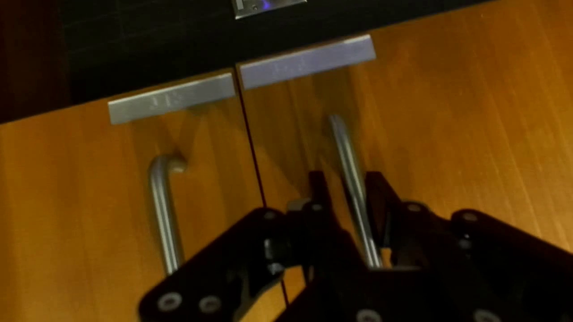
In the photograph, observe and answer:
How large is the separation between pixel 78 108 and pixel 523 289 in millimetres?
230

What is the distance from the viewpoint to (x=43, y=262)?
0.186 m

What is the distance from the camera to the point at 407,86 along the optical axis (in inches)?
7.11

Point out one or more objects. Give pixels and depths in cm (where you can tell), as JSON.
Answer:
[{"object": "matching handle", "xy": [164, 210], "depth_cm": 15.2}, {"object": "dark backsplash", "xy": [147, 44], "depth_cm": 51.5}, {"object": "tubular metal cabinet handle", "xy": [347, 154], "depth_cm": 14.5}, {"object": "metal outlet plate", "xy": [271, 4]}]

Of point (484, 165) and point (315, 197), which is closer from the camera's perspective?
point (315, 197)

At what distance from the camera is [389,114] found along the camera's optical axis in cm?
17.9

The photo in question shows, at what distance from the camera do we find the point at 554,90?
0.175m

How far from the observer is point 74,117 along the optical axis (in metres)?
0.195

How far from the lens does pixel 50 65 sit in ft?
1.602

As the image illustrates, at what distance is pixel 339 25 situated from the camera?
1.646ft

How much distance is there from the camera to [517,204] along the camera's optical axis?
0.556 feet

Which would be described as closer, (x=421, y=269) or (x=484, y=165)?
(x=421, y=269)

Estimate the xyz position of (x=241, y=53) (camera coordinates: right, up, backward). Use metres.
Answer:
(-0.070, 0.165, -0.504)

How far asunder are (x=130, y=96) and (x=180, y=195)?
0.066m

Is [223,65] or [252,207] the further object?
[223,65]

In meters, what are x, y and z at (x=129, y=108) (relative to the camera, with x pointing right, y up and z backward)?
(-0.092, 0.031, -0.192)

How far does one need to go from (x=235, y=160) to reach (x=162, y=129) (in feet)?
0.154

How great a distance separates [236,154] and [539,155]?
161mm
